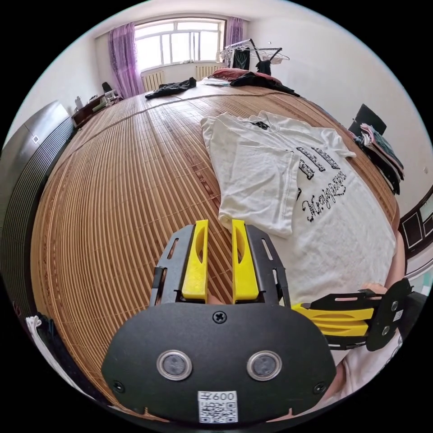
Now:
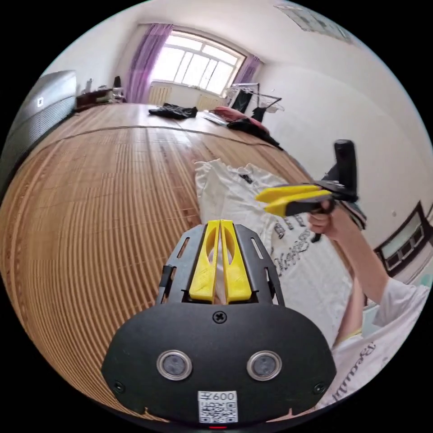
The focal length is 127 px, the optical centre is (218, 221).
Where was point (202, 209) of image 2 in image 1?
[212, 158]
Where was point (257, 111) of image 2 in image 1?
[261, 65]
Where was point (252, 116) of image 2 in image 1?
[257, 71]
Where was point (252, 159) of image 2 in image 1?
[265, 108]
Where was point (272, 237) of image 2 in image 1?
[298, 177]
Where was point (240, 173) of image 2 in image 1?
[252, 122]
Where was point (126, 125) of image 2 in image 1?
[127, 116]
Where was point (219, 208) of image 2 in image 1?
[231, 154]
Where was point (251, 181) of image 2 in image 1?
[267, 126]
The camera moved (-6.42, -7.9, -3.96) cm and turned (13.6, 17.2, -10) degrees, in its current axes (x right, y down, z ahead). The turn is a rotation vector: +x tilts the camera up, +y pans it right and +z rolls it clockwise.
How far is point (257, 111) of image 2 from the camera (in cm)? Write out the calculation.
Match in image 1: (261, 65)
Lens distortion: too large to triangulate
Depth ≈ 322.7 cm
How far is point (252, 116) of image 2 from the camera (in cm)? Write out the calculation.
Match in image 1: (257, 71)
Lens distortion: too large to triangulate
Depth ≈ 338.2 cm
